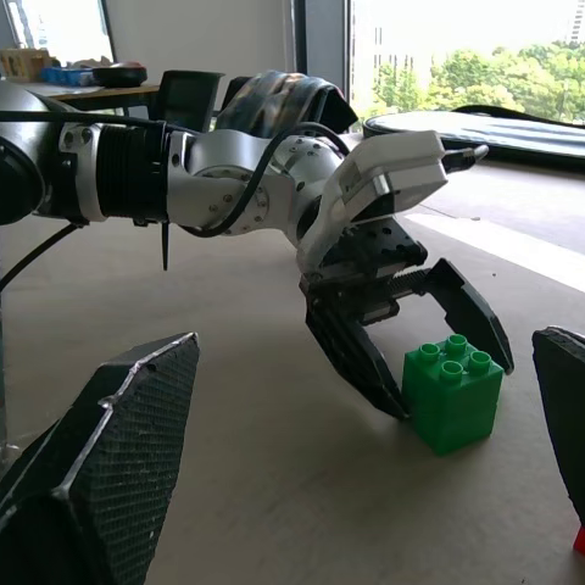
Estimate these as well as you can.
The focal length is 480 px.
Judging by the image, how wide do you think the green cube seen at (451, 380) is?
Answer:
Probably around 4.4 cm.
